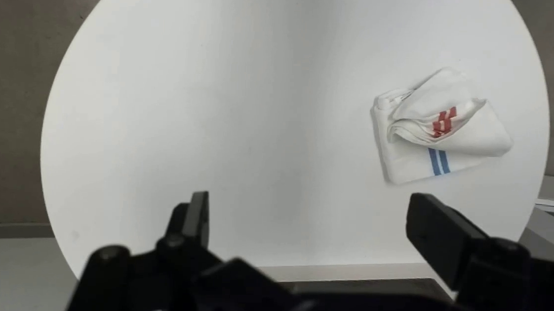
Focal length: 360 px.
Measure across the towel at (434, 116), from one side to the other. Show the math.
Actual size ≈ 16.7 cm
Opposite edges: (422, 83), (454, 171)
Apparent size = sqrt((454 - 422)^2 + (171 - 83)^2) = 94 px
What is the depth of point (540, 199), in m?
1.20
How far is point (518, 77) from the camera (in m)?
0.62
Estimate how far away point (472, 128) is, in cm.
52.0
